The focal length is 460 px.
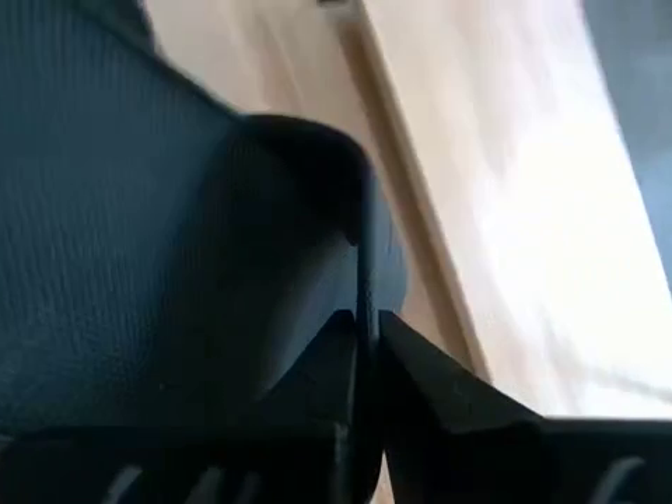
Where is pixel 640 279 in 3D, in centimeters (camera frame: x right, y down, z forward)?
(24.6, 2.2, 36.8)

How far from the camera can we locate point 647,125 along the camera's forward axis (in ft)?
6.44

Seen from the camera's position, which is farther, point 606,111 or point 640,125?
point 640,125

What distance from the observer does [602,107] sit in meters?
0.36

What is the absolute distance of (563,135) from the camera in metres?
0.34

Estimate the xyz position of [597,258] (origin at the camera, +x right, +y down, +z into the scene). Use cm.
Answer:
(19.9, 0.5, 34.7)

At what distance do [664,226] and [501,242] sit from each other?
211.9cm

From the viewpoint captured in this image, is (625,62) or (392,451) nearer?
(392,451)

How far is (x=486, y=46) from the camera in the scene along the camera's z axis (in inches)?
12.26

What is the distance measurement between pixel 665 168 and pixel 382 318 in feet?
7.90

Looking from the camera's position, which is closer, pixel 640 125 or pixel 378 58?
pixel 378 58

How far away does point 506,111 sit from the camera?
31.6cm

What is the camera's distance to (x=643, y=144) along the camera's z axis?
1.94m

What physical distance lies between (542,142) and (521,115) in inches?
1.03

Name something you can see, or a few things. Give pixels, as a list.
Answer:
- black slide [357,252]

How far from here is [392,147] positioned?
325 mm

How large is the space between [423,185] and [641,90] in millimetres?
2202

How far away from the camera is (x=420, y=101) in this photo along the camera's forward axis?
28.4 centimetres
